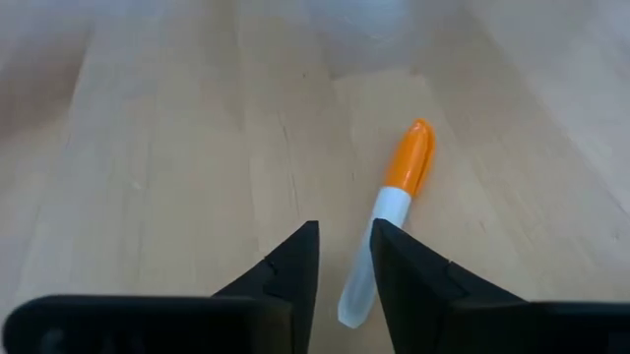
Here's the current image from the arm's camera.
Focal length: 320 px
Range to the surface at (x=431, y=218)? About 11.9 cm
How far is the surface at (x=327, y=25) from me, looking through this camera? About 18.1 cm
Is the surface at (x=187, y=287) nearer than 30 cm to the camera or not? Yes
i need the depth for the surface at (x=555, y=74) About 15.1 cm
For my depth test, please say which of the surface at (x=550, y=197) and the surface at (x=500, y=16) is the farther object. The surface at (x=500, y=16)
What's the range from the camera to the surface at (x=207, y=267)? About 11.4 cm
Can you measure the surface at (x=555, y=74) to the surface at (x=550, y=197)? About 7.0 cm
